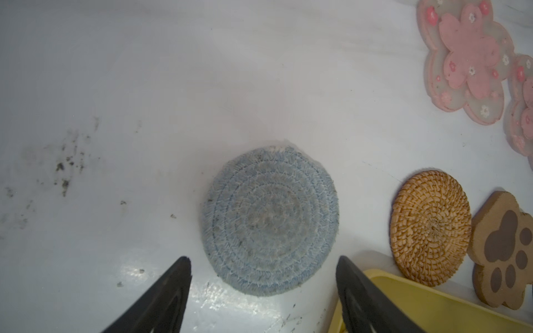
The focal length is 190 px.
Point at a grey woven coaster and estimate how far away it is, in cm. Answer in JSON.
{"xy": [269, 222], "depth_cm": 14.6}
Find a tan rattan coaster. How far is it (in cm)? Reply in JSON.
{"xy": [429, 227], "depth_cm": 18.5}
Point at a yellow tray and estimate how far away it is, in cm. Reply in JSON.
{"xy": [404, 300], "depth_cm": 17.4}
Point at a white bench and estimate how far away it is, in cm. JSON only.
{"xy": [115, 86], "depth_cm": 12.0}
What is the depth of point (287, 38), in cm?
15.1
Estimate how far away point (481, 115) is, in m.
0.212
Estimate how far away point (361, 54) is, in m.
0.170
